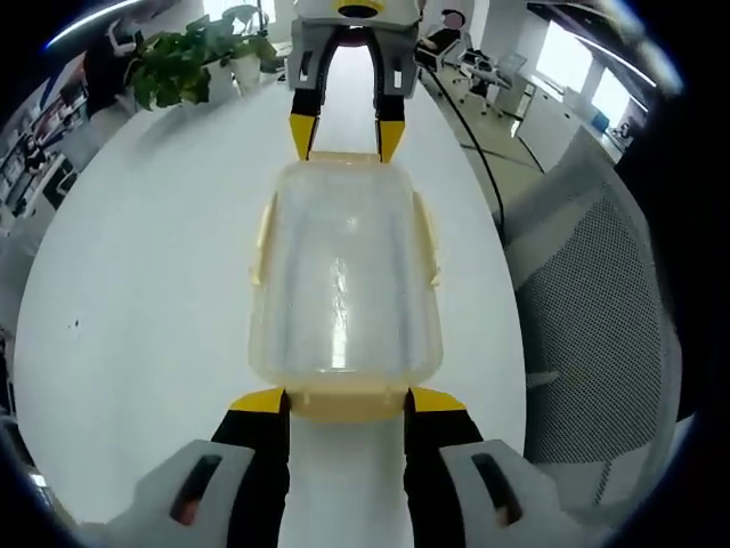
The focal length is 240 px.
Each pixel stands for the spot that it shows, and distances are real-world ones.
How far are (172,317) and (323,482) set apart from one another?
0.683 ft

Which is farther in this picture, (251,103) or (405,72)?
(251,103)

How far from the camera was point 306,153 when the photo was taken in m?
0.19

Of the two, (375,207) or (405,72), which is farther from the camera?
(375,207)

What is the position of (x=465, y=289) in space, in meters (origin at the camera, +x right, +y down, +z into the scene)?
(0.108, 0.012, 0.224)

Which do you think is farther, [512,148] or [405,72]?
[512,148]

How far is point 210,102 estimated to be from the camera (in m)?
0.40

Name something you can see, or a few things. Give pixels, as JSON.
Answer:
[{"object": "grey mesh chair", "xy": [593, 285]}, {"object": "clear plastic container", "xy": [341, 274]}, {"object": "black cable", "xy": [484, 160]}, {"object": "white table", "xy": [138, 297]}]

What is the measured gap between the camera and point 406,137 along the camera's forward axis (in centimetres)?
34.1

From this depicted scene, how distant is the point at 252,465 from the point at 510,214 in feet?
1.13

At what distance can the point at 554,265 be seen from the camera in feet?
0.72

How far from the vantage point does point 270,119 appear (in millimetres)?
360

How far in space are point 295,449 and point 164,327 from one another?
17.5 centimetres

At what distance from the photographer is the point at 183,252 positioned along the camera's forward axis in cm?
22.5

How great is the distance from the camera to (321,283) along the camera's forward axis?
197 millimetres

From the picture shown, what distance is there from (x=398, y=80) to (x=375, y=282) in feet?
0.56

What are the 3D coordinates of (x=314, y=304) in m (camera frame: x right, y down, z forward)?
(-0.035, 0.022, 0.190)

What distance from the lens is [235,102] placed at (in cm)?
41.5
